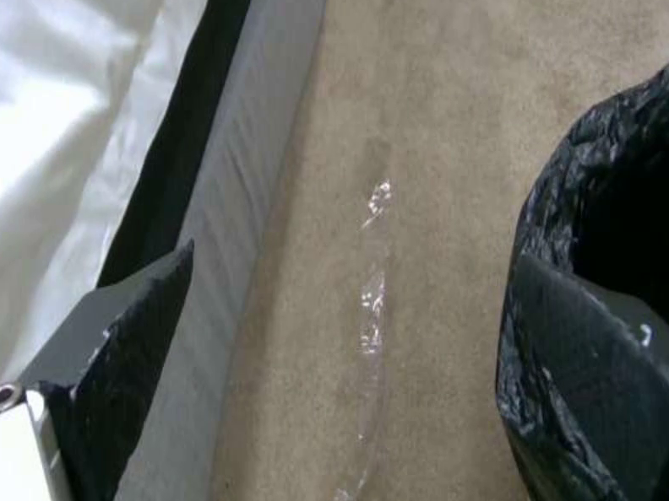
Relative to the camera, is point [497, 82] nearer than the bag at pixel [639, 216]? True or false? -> false
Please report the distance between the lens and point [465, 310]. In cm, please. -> That's 52.0 cm.
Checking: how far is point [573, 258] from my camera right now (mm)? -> Approximately 219 mm.
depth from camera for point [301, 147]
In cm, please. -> It's 74.9 cm away.
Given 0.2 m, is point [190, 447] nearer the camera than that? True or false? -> false
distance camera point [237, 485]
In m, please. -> Around 0.476 m.
